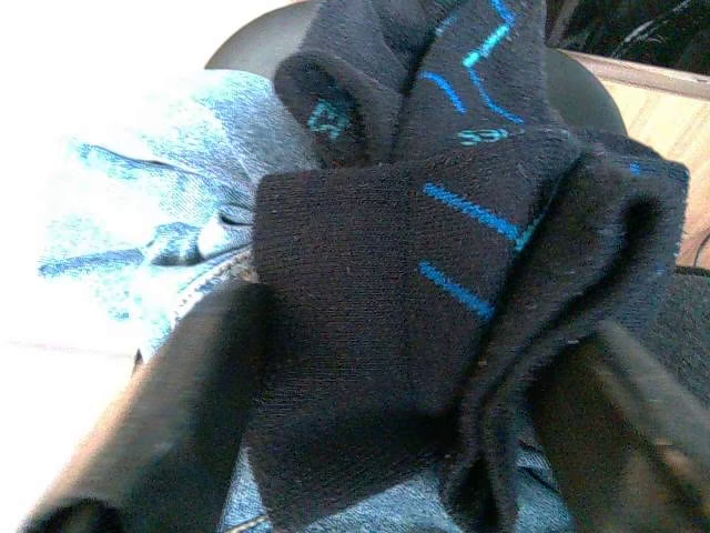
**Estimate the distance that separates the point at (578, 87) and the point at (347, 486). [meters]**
0.390 meters

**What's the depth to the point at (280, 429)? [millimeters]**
95 millimeters

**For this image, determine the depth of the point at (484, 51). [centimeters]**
12.0 centimeters

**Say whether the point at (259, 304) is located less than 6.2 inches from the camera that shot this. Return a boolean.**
True

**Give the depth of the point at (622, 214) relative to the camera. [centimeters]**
6.8 centimeters

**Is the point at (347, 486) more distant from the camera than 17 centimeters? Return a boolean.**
False

